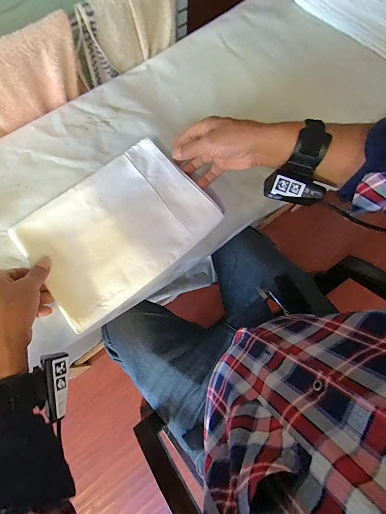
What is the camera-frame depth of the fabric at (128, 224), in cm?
44.4
